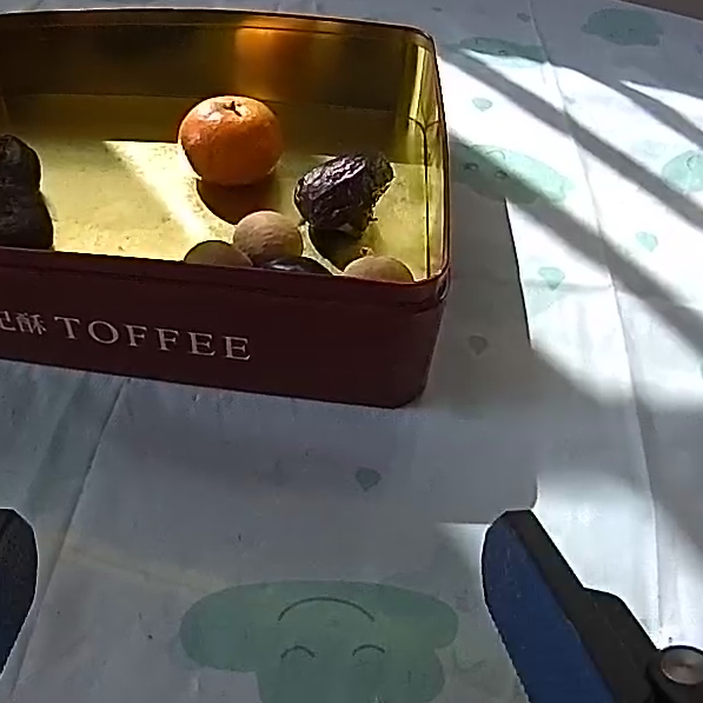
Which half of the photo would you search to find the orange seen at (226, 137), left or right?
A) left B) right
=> A
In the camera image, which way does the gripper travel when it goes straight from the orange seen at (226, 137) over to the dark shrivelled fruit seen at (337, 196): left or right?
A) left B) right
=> B
